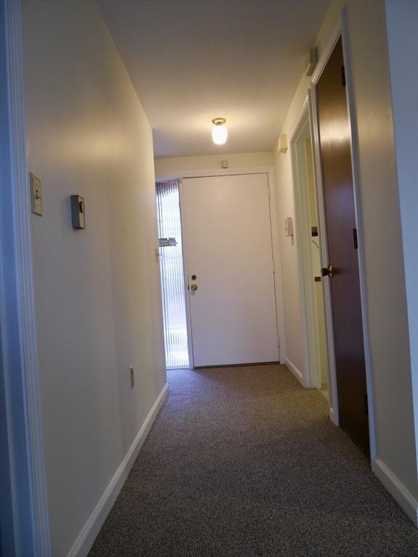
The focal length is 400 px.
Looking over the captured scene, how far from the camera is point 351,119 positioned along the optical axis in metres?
1.74

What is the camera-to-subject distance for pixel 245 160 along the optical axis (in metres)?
4.28

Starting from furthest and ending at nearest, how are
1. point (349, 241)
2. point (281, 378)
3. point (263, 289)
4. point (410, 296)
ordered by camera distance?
point (263, 289)
point (281, 378)
point (349, 241)
point (410, 296)

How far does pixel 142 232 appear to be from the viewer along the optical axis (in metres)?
2.70

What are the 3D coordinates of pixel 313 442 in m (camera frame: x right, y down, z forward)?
(0.56, 0.88, 2.12)

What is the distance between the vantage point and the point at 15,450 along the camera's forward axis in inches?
39.1

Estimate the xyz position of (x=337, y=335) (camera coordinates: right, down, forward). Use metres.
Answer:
(0.73, 0.32, 2.23)

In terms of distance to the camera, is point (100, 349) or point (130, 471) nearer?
point (100, 349)

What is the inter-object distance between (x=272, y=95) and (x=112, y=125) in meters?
1.45

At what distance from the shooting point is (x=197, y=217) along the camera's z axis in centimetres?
423

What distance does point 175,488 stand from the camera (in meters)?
1.72

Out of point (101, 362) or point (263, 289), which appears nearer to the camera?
point (101, 362)

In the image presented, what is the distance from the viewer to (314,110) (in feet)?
7.79

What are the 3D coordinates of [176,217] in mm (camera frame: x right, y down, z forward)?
(-348, -660, 4254)

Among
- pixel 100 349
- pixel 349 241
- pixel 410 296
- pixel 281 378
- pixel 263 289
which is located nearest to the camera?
pixel 410 296

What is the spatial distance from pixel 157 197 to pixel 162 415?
94.3 inches

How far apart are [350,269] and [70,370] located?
135 centimetres

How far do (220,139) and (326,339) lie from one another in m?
1.89

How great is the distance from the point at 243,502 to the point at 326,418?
1085mm

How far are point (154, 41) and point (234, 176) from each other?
2151mm

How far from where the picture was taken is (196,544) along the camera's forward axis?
133 centimetres

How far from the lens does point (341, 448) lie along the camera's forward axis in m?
2.00

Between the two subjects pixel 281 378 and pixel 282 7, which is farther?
pixel 281 378
